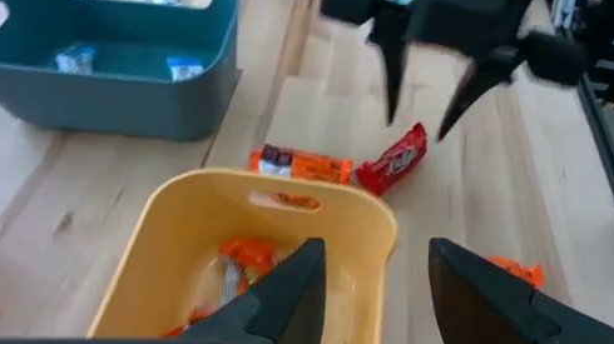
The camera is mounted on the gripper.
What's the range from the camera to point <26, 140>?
361 millimeters.
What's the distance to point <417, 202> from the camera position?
333 millimeters.
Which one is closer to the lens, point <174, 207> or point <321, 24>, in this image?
Point <174, 207>.
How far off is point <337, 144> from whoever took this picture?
368 millimeters.
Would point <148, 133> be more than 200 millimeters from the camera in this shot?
Yes.
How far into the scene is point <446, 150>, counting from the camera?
367 millimeters.
